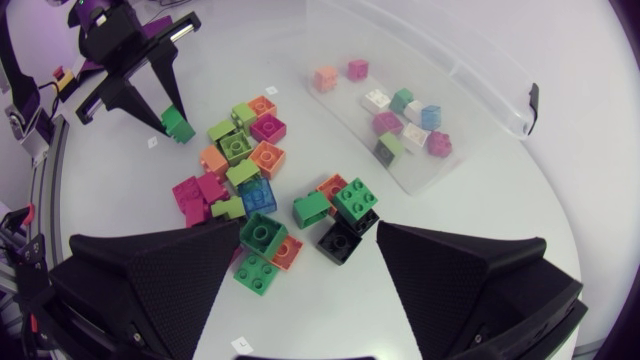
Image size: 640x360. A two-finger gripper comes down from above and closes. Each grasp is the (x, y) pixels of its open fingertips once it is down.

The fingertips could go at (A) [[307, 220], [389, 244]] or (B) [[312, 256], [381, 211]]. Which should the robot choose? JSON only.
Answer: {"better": "B", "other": "finger_hits_object"}

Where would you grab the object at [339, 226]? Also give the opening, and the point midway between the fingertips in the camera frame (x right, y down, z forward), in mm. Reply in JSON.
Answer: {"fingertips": [[310, 185], [367, 245]], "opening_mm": 85, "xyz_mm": [28, 47, 226]}

